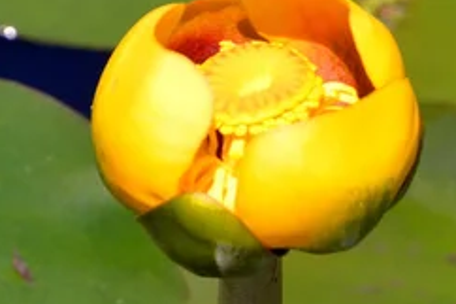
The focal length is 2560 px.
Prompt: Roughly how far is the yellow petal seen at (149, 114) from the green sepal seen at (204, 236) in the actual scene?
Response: 1.6 cm

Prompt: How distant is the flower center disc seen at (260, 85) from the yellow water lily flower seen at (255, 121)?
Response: 0.6 cm

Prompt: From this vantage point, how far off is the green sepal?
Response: 30.1 cm

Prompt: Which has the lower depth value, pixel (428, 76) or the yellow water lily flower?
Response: the yellow water lily flower

